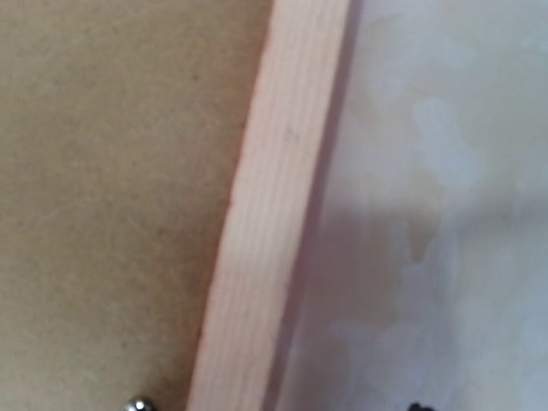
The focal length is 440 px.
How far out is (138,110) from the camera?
3.82 inches

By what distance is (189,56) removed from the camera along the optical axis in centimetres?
9.7

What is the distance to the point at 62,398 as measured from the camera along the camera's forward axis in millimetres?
96

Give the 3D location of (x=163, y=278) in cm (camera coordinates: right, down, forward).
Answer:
(-2.4, 1.6, 9.6)

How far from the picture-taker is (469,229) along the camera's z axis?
10.7 centimetres

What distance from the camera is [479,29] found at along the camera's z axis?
0.351 feet

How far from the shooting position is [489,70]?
0.107 m

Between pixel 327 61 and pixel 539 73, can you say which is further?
pixel 539 73

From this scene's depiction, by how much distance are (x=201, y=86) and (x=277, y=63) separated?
2.0cm

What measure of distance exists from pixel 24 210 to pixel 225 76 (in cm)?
5.8

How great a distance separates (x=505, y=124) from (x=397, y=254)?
0.152ft

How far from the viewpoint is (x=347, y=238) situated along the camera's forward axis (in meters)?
0.106

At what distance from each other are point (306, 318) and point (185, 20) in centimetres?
7.7

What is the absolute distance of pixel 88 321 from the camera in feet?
0.316

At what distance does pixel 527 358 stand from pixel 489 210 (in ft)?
0.144

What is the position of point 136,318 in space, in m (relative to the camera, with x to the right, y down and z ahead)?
(-0.031, 0.026, 0.096)

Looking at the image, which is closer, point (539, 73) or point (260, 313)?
point (260, 313)

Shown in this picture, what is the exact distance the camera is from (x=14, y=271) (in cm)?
9.6

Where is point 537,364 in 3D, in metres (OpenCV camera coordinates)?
(0.076, 0.045, 0.108)
